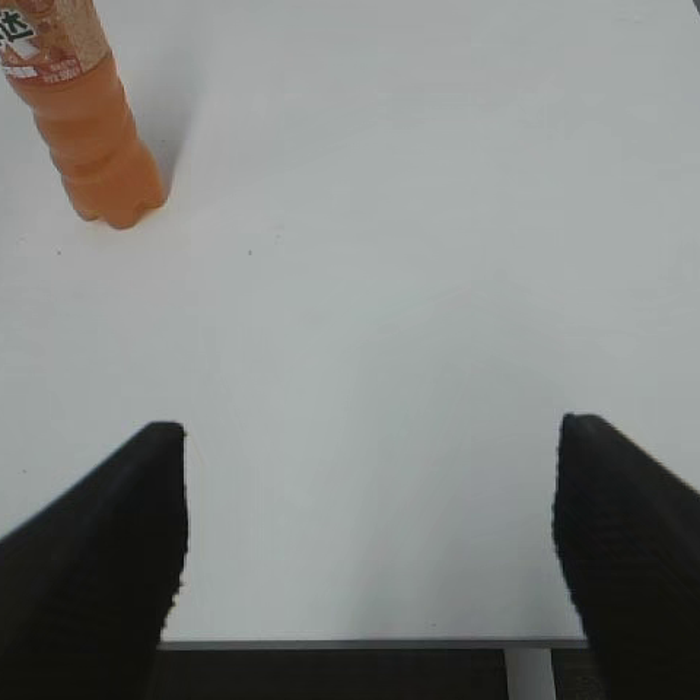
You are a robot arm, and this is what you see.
Operator: My fingers need to get to the bottle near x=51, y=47. Left or right, up or down, forward or back, by how much each (cm)?
Robot: 16.6 cm left, then 4.8 cm up, then 31.7 cm forward
